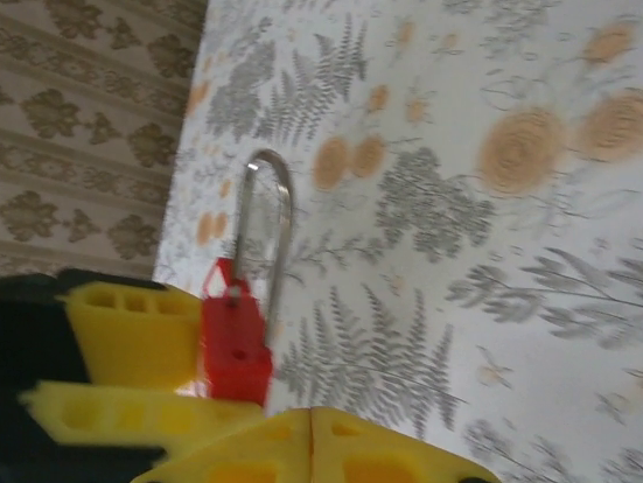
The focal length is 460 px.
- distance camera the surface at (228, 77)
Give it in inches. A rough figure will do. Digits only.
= 21
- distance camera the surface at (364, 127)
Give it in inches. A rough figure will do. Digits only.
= 12
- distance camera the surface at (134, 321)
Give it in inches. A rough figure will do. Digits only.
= 6
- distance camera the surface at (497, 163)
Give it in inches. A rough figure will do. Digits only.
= 9
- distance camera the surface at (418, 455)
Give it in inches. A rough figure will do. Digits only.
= 3
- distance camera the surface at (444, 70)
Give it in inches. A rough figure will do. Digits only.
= 10
